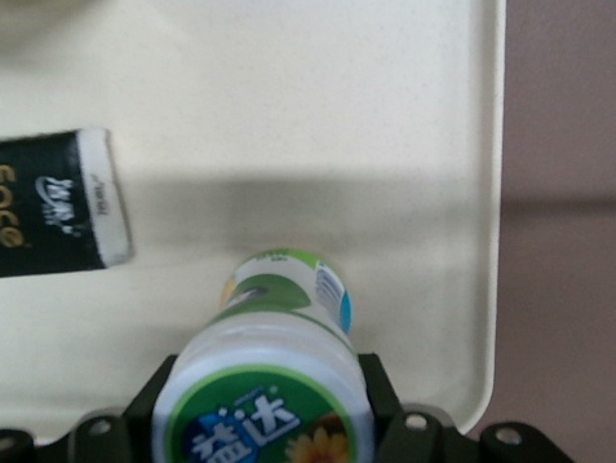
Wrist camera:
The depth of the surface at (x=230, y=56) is 7.4 in.
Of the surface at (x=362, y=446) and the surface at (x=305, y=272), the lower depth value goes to the surface at (x=362, y=446).
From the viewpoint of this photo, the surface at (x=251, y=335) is 4.8 in away.
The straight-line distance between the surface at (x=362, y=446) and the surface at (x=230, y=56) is 5.6 in.
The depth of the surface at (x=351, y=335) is 8.5 in.
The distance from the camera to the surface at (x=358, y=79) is 7.3 in.
